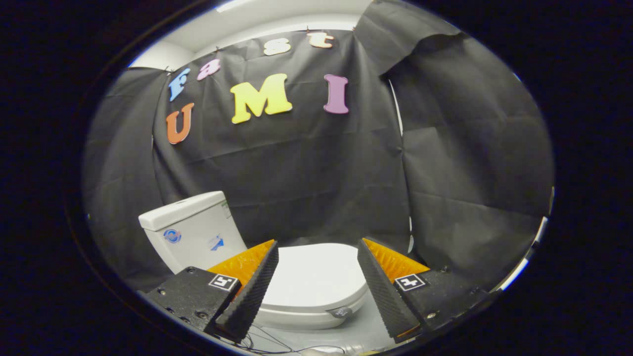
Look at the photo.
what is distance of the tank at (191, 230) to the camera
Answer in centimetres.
It's about 31.3 cm away.
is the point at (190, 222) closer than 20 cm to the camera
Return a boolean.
False
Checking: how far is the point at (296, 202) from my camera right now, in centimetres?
Looks like 103.0 cm.
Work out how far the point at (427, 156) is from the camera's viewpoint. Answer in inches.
26.5 in.
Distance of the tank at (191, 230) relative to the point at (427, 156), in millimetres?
Looks like 1025 mm.
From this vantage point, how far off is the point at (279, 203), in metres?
The camera is 1.018 m from the point at (279, 203).
